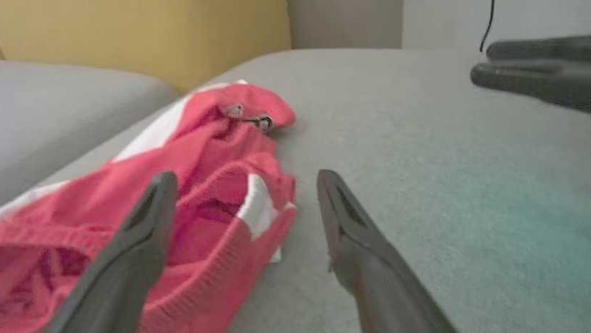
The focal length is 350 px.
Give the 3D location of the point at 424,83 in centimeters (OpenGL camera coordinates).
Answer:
(13.9, 9.2, -40.2)

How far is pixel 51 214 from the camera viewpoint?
16.8 centimetres

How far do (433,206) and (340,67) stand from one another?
0.926ft

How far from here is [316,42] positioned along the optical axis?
88.8 centimetres

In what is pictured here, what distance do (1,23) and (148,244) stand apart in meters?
1.50

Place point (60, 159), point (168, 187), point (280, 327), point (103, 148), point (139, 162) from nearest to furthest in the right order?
point (168, 187)
point (280, 327)
point (139, 162)
point (103, 148)
point (60, 159)

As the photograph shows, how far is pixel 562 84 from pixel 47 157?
576 millimetres

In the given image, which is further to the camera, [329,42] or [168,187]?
[329,42]

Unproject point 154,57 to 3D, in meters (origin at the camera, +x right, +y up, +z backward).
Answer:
(-0.305, 0.239, -0.722)

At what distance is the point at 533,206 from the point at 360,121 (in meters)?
0.14

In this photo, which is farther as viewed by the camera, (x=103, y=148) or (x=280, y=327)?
(x=103, y=148)

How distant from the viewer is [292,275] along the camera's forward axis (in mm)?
192

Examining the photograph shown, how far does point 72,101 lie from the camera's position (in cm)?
56.6

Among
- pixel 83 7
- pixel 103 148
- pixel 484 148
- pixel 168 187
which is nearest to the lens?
pixel 168 187

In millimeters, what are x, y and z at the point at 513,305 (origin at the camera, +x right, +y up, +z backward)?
(105, -67, -184)

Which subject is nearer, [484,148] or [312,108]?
[484,148]

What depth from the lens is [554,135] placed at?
30.7 centimetres

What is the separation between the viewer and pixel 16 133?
480 millimetres

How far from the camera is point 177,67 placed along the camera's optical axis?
0.70m

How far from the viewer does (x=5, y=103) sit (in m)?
0.57

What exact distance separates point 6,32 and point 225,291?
1452 millimetres

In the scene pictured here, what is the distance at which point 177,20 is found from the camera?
25.33 inches

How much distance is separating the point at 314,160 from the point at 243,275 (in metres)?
0.13
